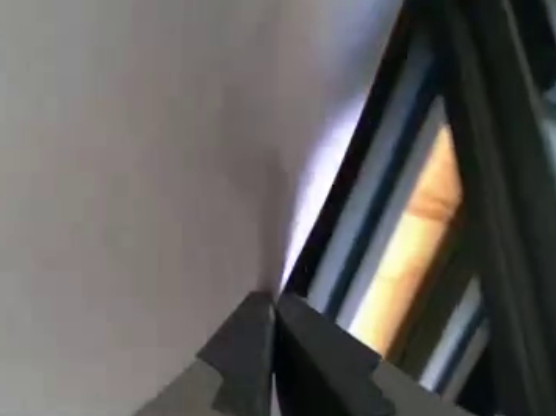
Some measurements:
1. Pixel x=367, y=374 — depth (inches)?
That's 2.7 in.
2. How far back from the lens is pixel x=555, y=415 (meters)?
It's about 0.072 m away.
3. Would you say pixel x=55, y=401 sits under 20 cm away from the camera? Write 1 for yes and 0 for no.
1
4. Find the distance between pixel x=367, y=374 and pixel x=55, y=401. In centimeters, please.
Roughly 12.7 cm.
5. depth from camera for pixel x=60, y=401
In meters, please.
About 0.155 m from the camera.
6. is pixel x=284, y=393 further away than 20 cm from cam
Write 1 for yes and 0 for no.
0
